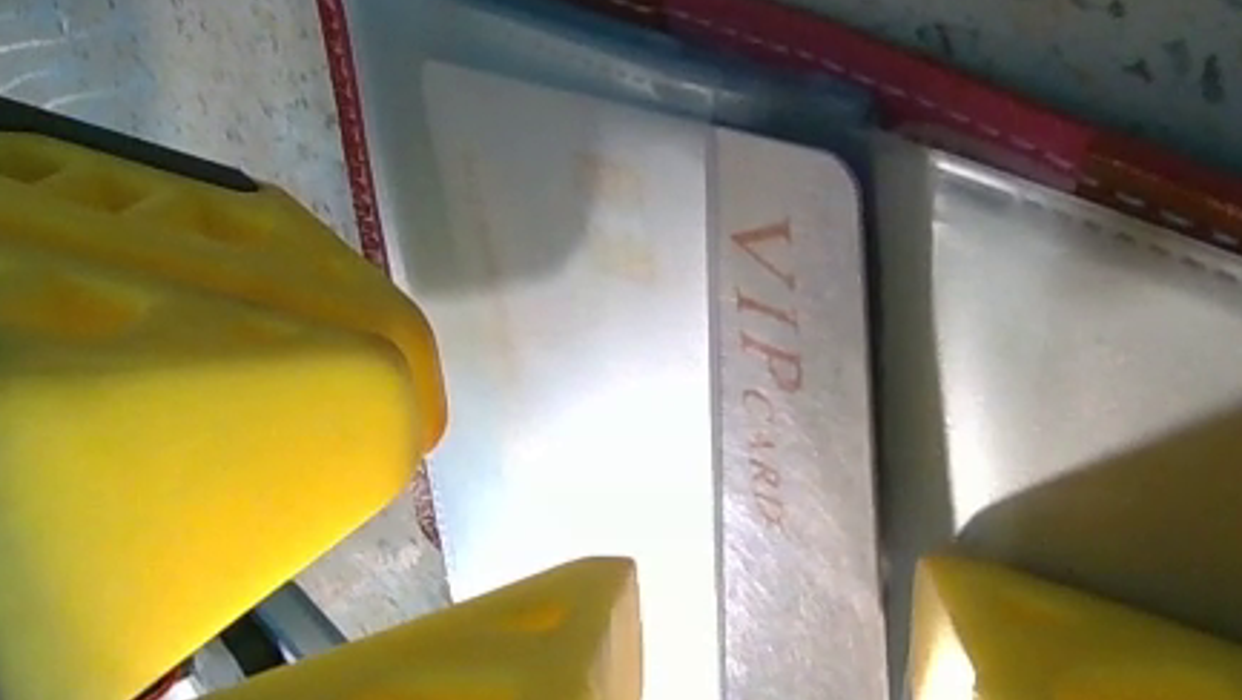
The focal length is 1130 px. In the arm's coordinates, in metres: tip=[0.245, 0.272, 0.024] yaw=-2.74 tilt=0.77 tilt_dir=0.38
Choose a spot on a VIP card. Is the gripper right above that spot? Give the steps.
VIP card: pixel (790, 446)
Where the gripper would land: (841, 559)
Error right in the image ≈ -0.006 m
Error up in the image ≈ 0.010 m
Image right, in the arm's axes = (cos(yaw), sin(yaw)) = (cos(-2.74), sin(-2.74)) = (-0.920, -0.391)
Image up, in the arm's axes = (-sin(yaw), cos(yaw)) = (0.391, -0.920)
Move = error right × image right + error up × image up = -0.006 × (-0.920, -0.391) + 0.010 × (0.391, -0.920) = (0.009, -0.007) m
New position = tip + move = (0.245, 0.272) + (0.009, -0.007) = (0.254, 0.265) m
Length of the move = √(0.009² + (-0.007)²) = 0.011 m
Lined up (within 0.02 m)? 0.011 < 0.02, so yes
